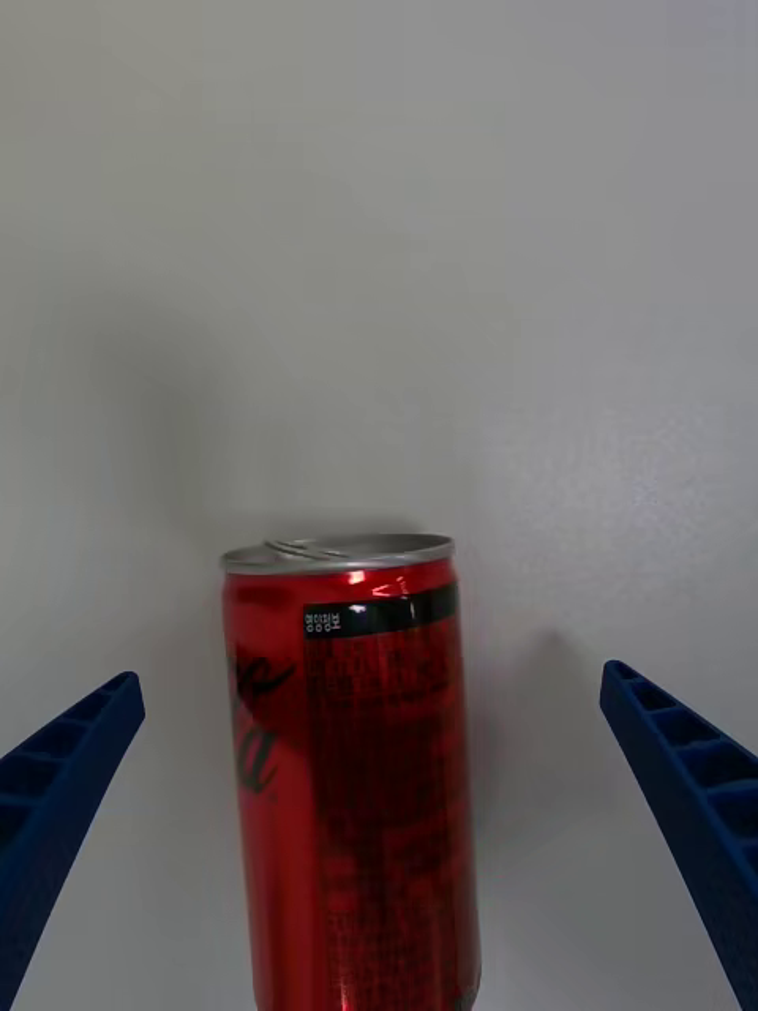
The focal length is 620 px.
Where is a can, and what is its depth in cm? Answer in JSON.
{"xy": [349, 774], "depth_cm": 11.7}
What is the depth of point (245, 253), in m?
0.165
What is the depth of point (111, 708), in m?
0.124
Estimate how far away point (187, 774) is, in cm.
17.1
